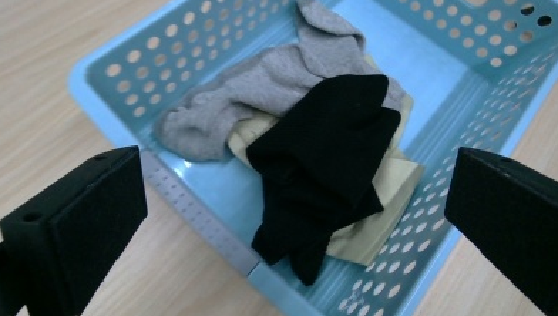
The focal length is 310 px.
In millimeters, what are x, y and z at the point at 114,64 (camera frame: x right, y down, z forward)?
(-99, -56, 183)

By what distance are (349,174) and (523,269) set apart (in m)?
0.116

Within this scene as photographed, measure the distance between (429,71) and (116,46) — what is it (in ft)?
0.876

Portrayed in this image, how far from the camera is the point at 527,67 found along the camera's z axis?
0.812 ft

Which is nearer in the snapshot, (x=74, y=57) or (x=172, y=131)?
(x=172, y=131)

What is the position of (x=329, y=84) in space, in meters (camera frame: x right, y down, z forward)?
(0.034, -0.050, 0.210)

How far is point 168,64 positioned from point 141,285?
0.505 ft

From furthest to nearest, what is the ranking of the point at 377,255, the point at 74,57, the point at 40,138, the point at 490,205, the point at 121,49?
the point at 74,57, the point at 40,138, the point at 377,255, the point at 121,49, the point at 490,205

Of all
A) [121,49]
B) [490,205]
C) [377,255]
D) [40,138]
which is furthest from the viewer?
[40,138]

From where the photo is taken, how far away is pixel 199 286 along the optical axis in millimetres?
210

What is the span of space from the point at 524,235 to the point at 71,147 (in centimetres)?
27.3

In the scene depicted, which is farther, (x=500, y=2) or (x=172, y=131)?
(x=500, y=2)

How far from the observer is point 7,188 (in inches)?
8.65

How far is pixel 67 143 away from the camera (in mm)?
236

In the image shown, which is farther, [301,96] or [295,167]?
[301,96]

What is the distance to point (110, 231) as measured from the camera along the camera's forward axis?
0.234 feet

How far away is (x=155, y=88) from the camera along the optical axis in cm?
22.5

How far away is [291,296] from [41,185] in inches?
8.00

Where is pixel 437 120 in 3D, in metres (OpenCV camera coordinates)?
(0.142, -0.034, 0.277)

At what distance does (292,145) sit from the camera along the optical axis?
18.4 cm

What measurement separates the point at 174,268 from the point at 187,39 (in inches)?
6.32

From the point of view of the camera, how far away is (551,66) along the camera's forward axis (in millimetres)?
209

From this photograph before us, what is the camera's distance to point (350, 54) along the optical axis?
0.866 ft
